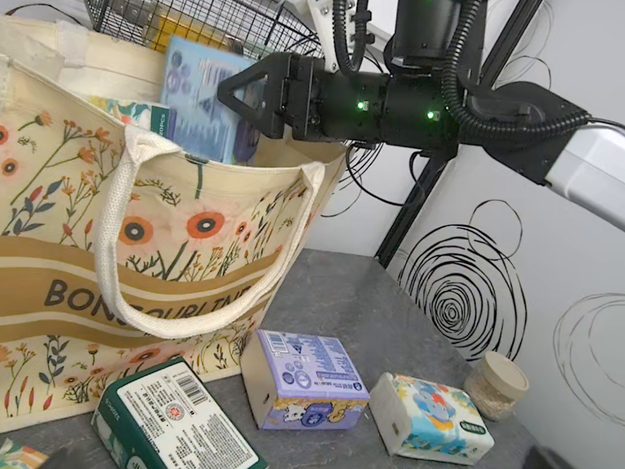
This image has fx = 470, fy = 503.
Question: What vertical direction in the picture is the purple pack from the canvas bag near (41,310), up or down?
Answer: Down

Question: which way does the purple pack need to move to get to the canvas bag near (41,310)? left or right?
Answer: Left

